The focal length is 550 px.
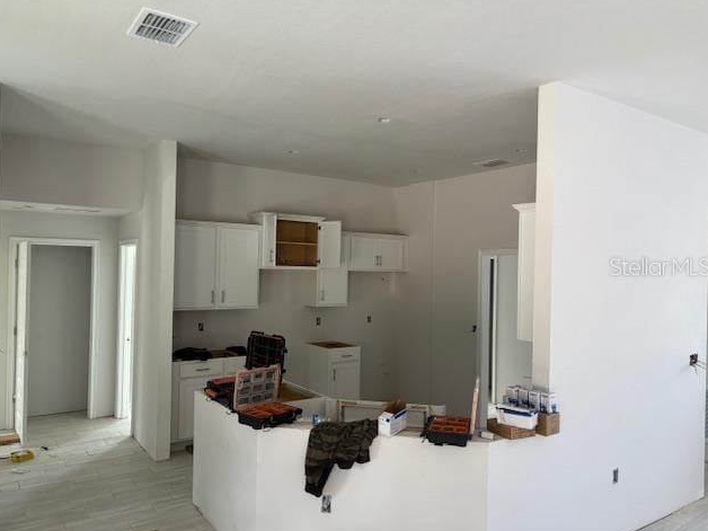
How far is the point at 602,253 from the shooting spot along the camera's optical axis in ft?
12.0

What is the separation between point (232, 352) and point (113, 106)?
277cm

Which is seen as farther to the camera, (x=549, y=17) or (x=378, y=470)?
(x=378, y=470)

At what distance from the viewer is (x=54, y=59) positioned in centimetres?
309

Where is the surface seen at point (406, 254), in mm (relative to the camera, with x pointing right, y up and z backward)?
(685, 147, -7206)

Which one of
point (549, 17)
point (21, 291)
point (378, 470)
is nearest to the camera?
point (549, 17)

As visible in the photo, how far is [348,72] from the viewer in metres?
3.19

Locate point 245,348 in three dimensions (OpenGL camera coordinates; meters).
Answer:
(-1.16, -0.89, -5.89)

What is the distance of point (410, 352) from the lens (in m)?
7.12

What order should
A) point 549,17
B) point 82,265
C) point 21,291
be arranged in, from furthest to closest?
point 82,265 > point 21,291 > point 549,17

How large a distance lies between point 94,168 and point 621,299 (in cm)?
474

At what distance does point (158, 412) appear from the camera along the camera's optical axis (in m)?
5.08

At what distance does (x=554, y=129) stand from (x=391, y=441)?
6.85ft

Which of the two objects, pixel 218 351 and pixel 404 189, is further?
pixel 404 189

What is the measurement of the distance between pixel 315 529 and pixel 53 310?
4.70 m

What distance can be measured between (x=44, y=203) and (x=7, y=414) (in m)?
2.48

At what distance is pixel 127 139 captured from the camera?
5.02 meters

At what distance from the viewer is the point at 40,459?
16.7 feet

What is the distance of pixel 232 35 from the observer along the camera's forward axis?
2715 mm

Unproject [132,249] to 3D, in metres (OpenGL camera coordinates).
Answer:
(-2.46, 0.18, -6.14)

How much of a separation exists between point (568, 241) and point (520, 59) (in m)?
1.16

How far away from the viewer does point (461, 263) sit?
21.2 feet
